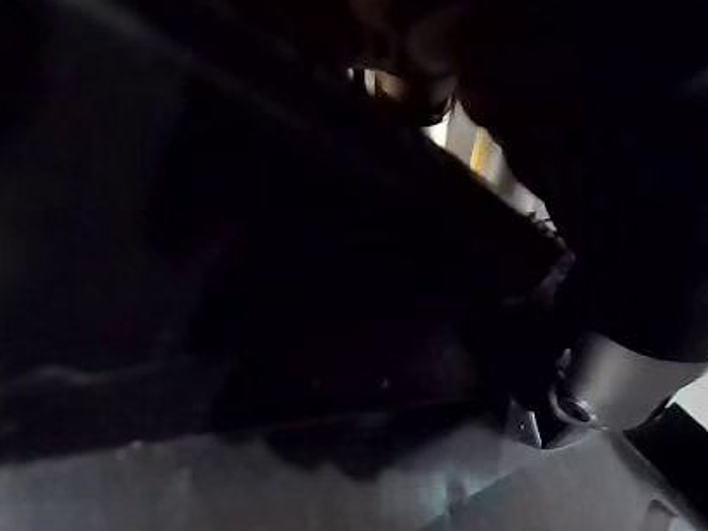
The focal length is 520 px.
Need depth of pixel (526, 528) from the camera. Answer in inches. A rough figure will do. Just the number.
4
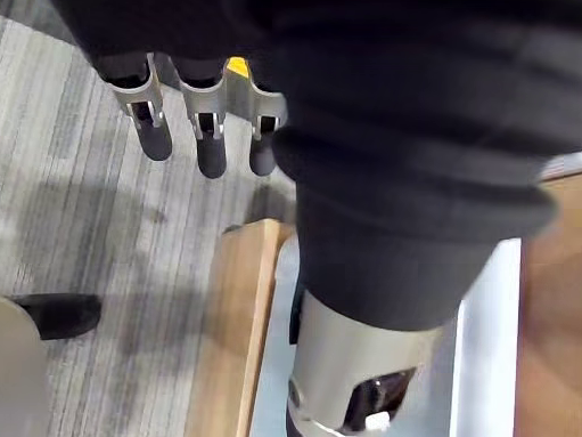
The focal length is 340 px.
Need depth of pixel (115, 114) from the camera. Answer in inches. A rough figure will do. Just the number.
23
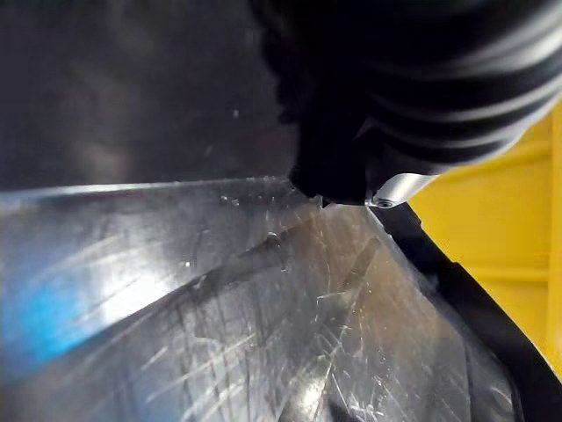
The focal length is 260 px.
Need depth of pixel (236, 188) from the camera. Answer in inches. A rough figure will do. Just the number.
4
